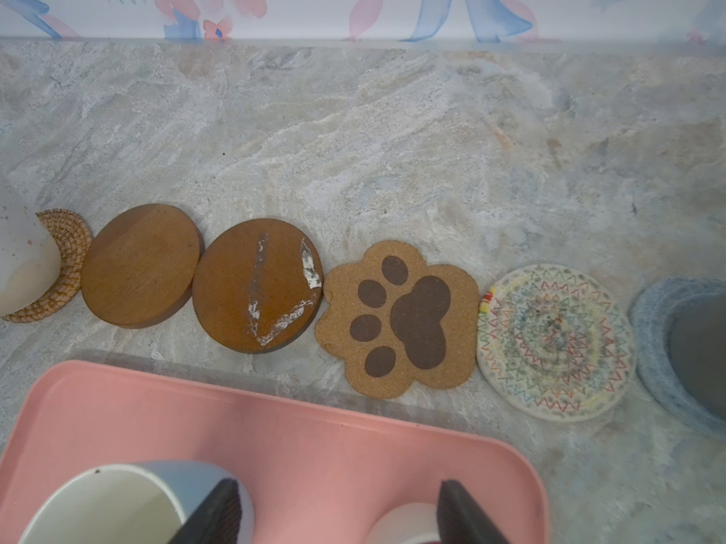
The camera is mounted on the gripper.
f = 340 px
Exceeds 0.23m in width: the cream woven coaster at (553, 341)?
no
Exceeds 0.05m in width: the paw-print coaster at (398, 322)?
yes
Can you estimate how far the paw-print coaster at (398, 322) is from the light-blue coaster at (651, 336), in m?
0.177m
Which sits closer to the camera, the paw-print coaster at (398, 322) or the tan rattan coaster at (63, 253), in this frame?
the paw-print coaster
